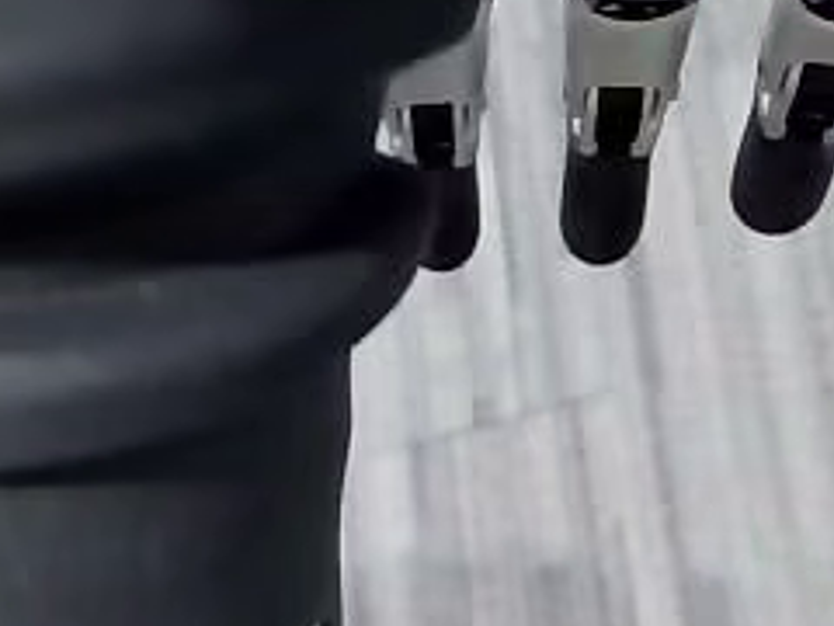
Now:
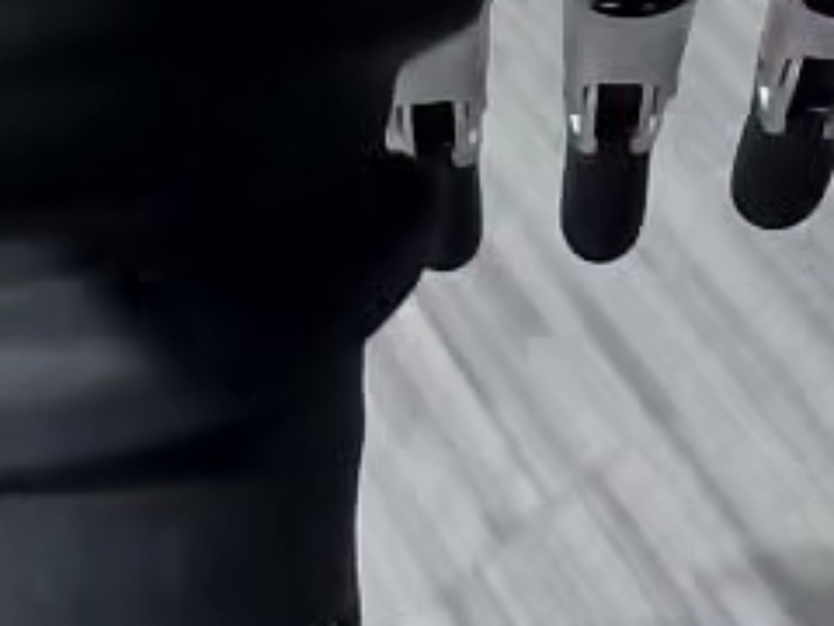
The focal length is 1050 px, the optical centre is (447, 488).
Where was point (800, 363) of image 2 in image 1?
[787, 375]
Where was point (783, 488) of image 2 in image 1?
[719, 481]
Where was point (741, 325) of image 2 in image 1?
[754, 318]
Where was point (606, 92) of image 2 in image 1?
on the gripper
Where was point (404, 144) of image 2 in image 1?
on the gripper
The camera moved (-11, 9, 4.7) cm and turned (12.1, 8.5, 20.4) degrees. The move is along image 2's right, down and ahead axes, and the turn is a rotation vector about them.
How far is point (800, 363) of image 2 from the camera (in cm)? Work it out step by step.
In image 1: (787, 375)
Lens distortion: small
Corrected for the turn = (787, 375) rotated by (-12.1, -8.5, -20.4) degrees = (602, 513)
Parallax in x = 602 − 800 = -198 px
Pixels from centre = 602 − 447 = 155 px
Depth = (focal length × move right − pixels from centre × move ahead) / parallax = (1050 × (-11) − 155 × 4.7) / (-198) = (-11550 − 728.5) / (-198) = -12278.5 / (-198) = 62.0 cm
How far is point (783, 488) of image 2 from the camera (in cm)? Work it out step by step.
In image 1: (719, 481)
Lens distortion: small
Corrected for the turn = (719, 481) rotated by (-12.1, -8.5, -20.4) degrees = (583, 632)
Parallax in x = 583 − 783 = -200 px
Pixels from centre = 583 − 447 = 136 px
Depth = (focal length × move right − pixels from centre × move ahead) / parallax = (1050 × (-11) − 136 × 4.7) / (-200) = (-11550 − 639.2) / (-200) = -12189.2 / (-200) = 60.9 cm
